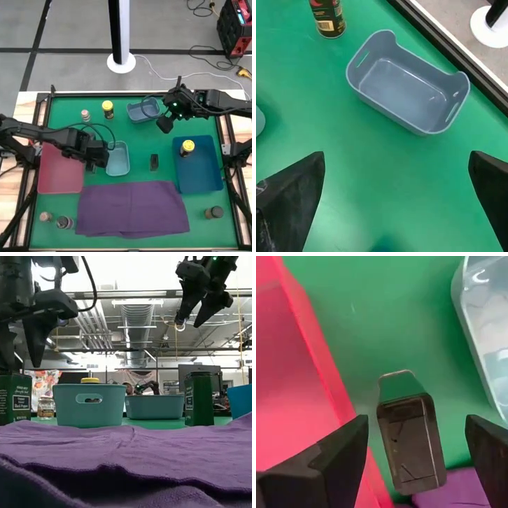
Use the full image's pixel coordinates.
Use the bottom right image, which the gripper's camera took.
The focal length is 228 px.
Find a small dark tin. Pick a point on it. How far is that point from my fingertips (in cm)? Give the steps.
Where the fingertips would meet: at (418, 423), depth ≈ 11.0 cm
Small dark tin: at (409, 441), depth ≈ 11.9 cm
Ahead = object depth − fingertip depth = 11.9 − 11.0 = 0.9 cm
Right of the fingertips ≈ -0.4 cm
Down from the fingertips ≈ 1.1 cm
Straight-line distance = √(ahead² + right² + down²) = √(0.9² + (-0.4)² + 1.1²) = 1.5 cm
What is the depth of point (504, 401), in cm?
20.5
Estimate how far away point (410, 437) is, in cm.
11.8
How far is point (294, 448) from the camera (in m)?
0.203
